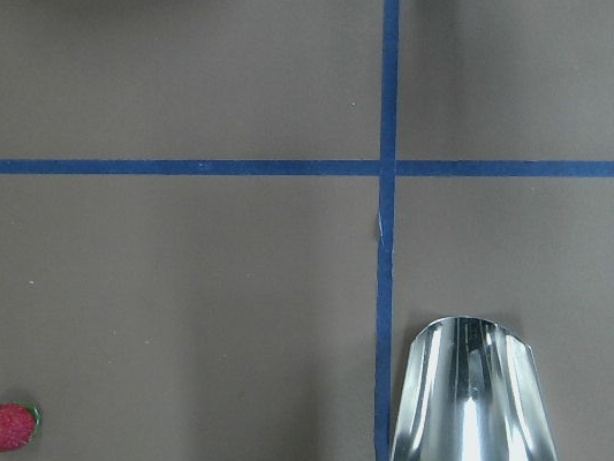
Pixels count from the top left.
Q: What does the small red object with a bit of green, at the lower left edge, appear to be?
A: It looks like a strawberry, partly cut off by the edge of the photo.
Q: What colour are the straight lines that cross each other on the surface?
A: The crossing lines are blue.
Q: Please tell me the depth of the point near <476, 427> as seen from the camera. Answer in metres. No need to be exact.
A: 0.31
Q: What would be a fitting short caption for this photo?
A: Shiny metal object on a taped grey surface
